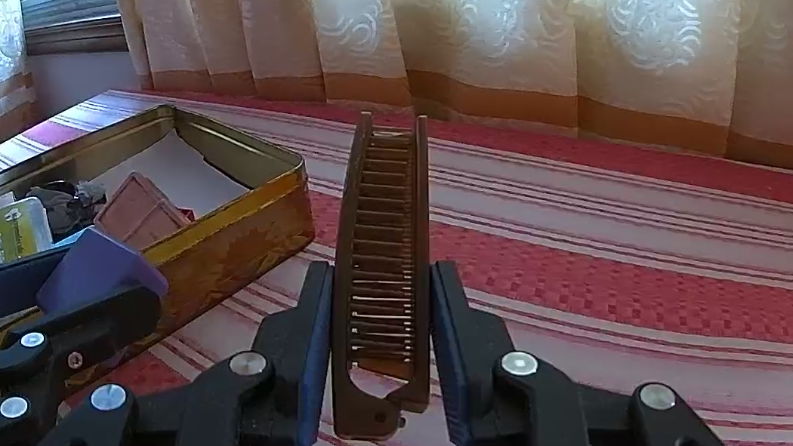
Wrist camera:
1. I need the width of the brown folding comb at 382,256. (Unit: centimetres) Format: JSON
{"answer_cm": 2.3}
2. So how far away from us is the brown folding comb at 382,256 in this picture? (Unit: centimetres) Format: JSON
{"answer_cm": 11.9}
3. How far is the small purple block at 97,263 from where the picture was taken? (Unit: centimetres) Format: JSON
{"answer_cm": 13.4}
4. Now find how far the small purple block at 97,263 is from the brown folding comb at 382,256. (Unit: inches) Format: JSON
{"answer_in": 3.9}
